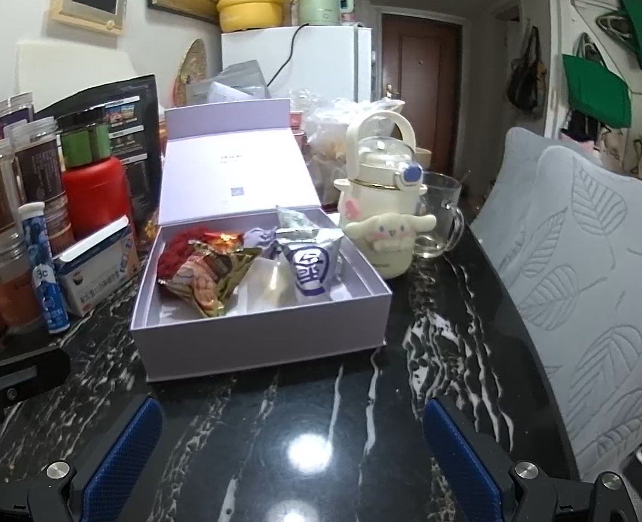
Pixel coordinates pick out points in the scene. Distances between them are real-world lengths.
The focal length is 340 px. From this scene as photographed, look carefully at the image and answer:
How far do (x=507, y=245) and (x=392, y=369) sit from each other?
40.2 cm

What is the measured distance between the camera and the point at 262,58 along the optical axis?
3.294 feet

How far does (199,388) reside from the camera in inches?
10.14

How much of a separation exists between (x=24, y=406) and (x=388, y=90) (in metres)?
4.071

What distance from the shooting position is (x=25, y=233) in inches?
10.45

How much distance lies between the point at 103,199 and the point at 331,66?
2.944 ft

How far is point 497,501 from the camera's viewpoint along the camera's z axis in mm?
58

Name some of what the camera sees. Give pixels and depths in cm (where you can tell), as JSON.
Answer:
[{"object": "grey leaf-patterned chair", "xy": [606, 281]}, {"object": "plush charm", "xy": [388, 230], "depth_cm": 35.6}, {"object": "crinkled snack bag", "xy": [211, 275], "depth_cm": 33.1}, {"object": "glass mug", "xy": [442, 219]}, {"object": "open lavender box", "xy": [261, 347], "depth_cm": 27.4}, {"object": "white-and-purple packet", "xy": [311, 264], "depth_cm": 31.2}]

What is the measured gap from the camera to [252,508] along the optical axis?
0.558 feet

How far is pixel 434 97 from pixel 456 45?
28.40 inches

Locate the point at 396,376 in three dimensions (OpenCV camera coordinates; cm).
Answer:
(6.6, 9.8, 28.0)

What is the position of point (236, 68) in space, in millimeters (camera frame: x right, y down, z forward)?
(-175, -430, 656)

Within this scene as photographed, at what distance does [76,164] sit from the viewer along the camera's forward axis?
35.3 cm

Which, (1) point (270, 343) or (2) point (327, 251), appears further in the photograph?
(2) point (327, 251)

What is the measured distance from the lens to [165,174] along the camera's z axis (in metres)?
0.478

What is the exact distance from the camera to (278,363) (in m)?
0.287

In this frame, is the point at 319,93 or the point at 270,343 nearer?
the point at 270,343

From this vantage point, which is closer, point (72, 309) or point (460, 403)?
point (460, 403)
